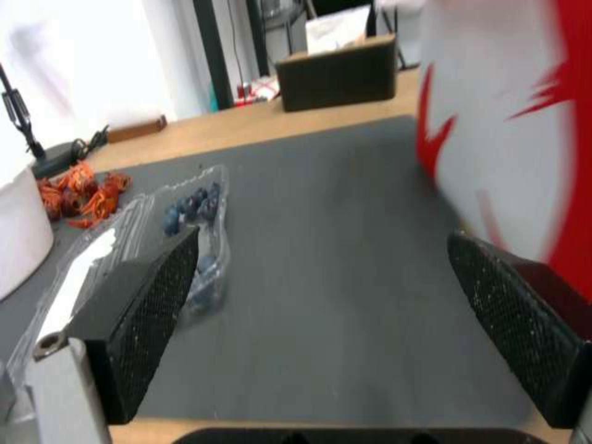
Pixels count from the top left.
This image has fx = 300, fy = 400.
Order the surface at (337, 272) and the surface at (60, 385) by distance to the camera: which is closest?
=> the surface at (60, 385)
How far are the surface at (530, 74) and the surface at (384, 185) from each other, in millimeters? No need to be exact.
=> approximately 204 millimeters
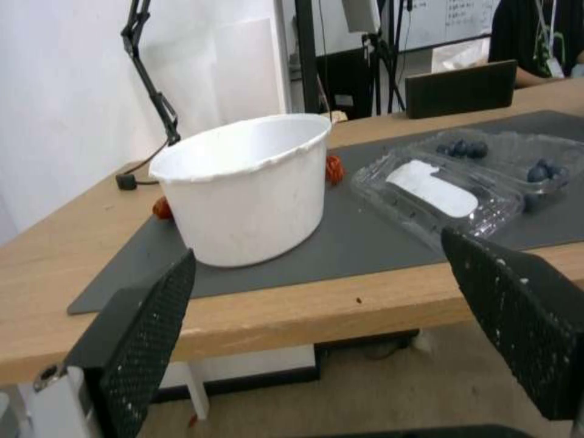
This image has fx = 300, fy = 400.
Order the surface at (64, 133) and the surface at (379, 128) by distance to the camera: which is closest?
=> the surface at (379, 128)
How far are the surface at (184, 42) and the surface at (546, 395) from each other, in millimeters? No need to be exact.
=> approximately 875 millimeters
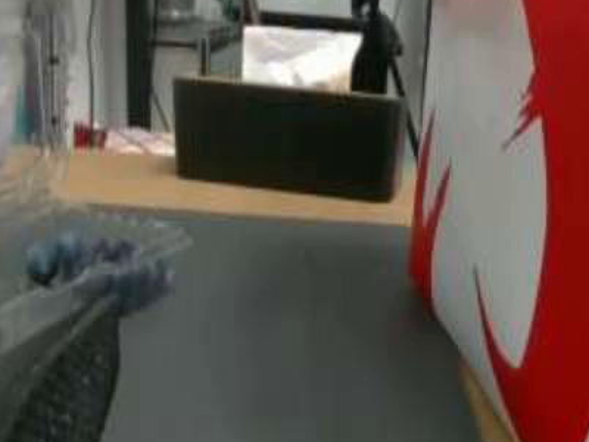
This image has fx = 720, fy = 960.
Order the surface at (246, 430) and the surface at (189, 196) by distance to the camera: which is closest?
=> the surface at (246, 430)
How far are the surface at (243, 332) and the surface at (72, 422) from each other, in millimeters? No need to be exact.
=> approximately 300 millimeters
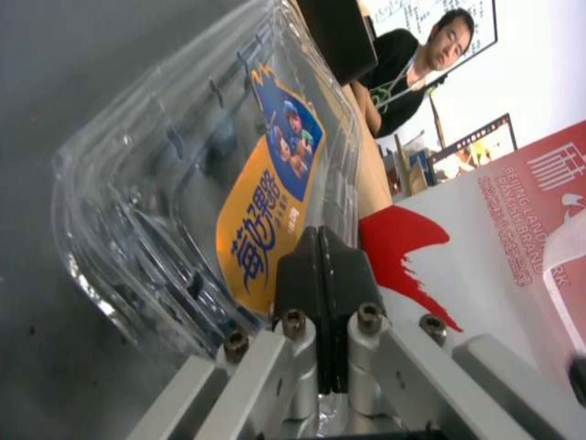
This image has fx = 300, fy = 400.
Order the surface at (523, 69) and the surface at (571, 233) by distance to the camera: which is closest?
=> the surface at (571, 233)
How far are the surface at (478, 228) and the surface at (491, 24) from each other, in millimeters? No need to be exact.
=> approximately 2788 millimeters
